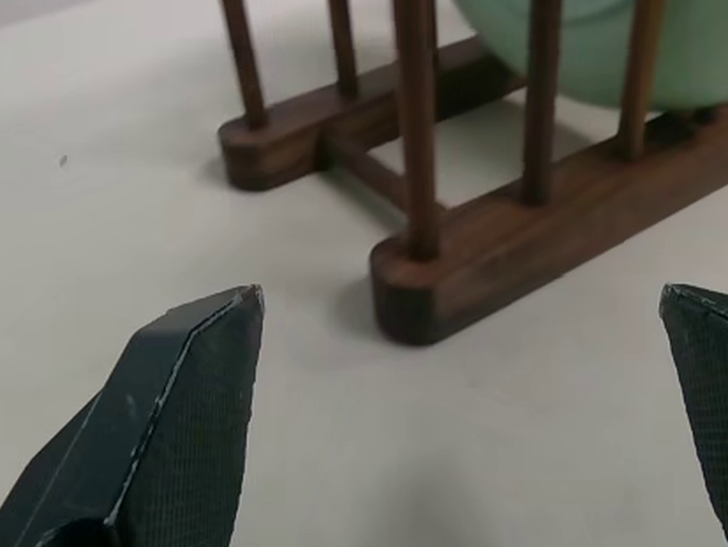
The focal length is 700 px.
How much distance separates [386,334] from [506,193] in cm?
5.4

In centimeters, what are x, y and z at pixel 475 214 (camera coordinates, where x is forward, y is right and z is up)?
(18.8, 3.0, 1.6)

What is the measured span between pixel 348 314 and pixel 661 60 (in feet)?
0.375

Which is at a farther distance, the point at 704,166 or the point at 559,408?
the point at 704,166

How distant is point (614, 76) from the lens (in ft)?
0.688

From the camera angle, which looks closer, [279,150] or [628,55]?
[628,55]

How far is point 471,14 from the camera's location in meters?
0.249

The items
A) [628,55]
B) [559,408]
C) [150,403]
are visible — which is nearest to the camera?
[150,403]

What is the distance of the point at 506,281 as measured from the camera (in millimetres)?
179

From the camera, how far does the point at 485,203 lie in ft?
0.628

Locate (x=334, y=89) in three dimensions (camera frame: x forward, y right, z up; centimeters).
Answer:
(26.1, -1.1, 6.9)

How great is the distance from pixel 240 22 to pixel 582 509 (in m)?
0.173

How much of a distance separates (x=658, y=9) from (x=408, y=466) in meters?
0.133

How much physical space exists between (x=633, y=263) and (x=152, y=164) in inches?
6.78

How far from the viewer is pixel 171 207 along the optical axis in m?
0.236

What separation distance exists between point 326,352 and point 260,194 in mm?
84

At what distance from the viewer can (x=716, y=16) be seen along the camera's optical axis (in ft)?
0.574

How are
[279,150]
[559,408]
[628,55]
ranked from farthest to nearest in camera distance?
[279,150], [628,55], [559,408]

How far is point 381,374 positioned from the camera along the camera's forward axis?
16.6 centimetres

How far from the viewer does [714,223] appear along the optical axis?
0.199 metres

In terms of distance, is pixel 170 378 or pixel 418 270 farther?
pixel 418 270

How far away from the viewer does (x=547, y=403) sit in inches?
6.00

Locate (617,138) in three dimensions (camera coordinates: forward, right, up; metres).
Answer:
(0.204, 0.076, 0.040)
